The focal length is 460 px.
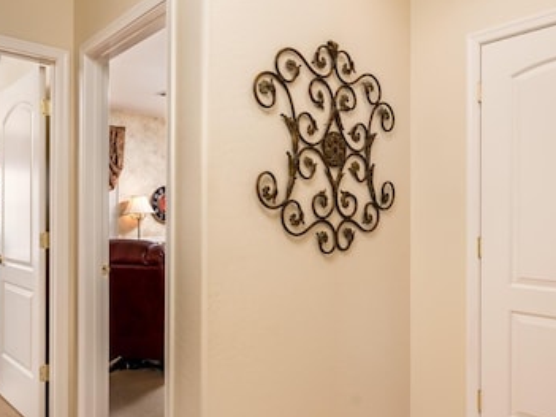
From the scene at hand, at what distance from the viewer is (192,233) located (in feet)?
5.42

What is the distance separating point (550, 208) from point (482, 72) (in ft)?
2.38

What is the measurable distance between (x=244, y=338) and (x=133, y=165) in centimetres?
550

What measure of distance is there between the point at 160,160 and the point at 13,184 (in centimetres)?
404

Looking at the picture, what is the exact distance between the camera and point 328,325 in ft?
6.60

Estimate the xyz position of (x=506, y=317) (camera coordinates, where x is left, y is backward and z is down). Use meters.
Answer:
(-1.07, -2.11, 0.52)

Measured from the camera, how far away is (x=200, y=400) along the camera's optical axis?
157 cm

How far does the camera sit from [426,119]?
2470 millimetres

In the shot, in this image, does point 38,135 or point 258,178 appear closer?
point 258,178

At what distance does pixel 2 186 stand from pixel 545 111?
3198 millimetres

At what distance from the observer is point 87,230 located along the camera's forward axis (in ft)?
8.05

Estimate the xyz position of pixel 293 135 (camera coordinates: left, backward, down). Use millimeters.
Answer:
(-65, -1899, -286)

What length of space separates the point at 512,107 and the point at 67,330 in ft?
8.16

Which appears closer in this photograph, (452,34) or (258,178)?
(258,178)

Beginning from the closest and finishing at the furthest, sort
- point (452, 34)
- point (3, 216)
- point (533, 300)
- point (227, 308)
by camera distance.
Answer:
1. point (227, 308)
2. point (533, 300)
3. point (452, 34)
4. point (3, 216)

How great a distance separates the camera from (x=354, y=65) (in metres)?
2.21

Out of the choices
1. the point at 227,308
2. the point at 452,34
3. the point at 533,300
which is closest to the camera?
the point at 227,308

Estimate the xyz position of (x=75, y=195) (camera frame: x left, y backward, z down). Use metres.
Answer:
(1.09, -2.53, -0.06)

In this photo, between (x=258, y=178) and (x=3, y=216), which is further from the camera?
(x=3, y=216)

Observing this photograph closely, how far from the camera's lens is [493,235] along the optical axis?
7.13 feet

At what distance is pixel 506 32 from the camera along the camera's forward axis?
2.18m

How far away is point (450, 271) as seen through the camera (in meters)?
2.33

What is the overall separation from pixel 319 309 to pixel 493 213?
959mm
